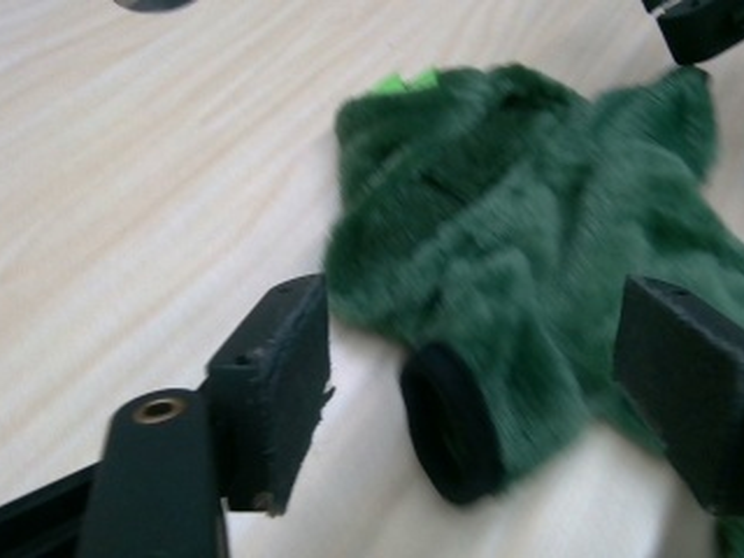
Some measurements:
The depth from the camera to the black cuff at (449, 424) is 5.6 in.
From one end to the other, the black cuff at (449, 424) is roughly 1.9 in.
